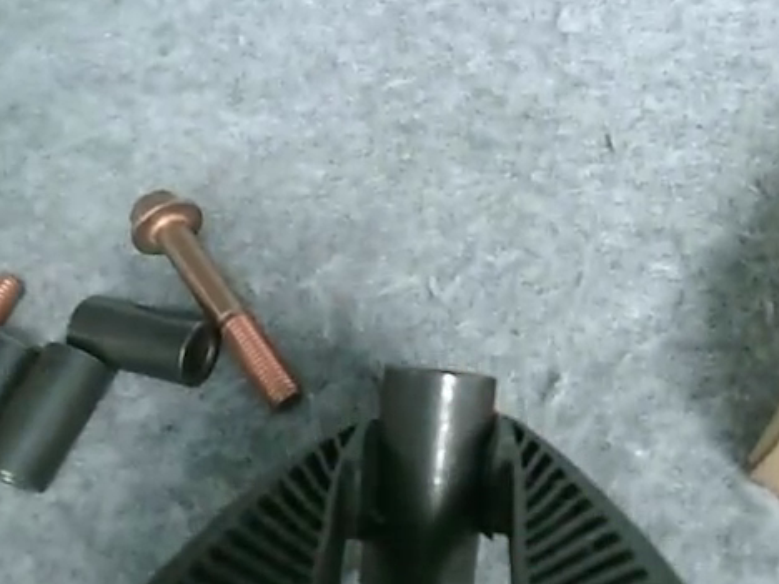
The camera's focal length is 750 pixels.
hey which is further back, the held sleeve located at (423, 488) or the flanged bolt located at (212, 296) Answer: The flanged bolt
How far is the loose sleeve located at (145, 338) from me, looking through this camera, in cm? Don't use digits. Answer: Nineteen centimetres
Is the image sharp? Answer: No, it looks rather soft, with fine detail smeared.
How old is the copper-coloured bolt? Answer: Can't tell from the photo
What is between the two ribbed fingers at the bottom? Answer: A dark metal cylinder
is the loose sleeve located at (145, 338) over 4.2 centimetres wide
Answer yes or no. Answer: No
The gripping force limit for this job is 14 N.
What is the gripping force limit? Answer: 14 N
